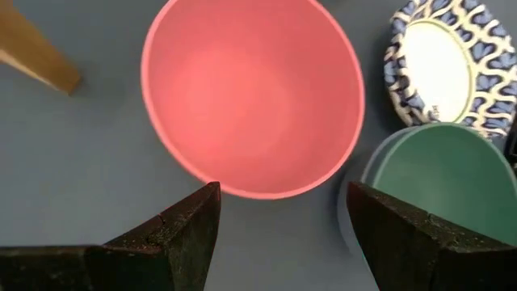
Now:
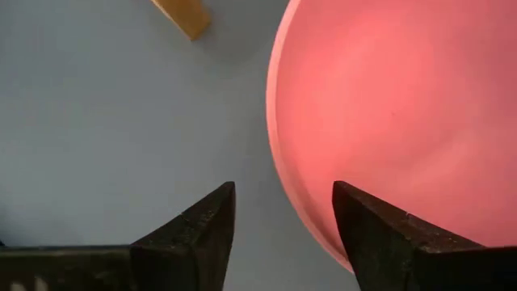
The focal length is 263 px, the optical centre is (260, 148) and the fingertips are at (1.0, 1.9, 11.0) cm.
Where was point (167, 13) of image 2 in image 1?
[45, 78]
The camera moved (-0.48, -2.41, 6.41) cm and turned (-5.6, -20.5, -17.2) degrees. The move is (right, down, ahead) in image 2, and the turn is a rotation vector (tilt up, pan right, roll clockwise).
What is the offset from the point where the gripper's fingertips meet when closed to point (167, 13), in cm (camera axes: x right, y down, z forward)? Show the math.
Match in image 1: (45, 78)
Lens distortion: small, but the parallax is too slight for a reliable depth
Depth ≈ 14.2 cm
Right of the camera = (x - centre x) · depth / focal length = (167 - 260) · 14.2 / 263 = -5.0 cm
Down from the camera = (y - centre y) · depth / focal length = (13 - 148) · 14.2 / 263 = -7.3 cm
From the fingertips = (right, down, depth) - fingertips = (-5.0, -7.3, 14.2) - (1.0, 1.9, 11.0) = (-6.0, -9.2, 3.2) cm
Between the fingers? no
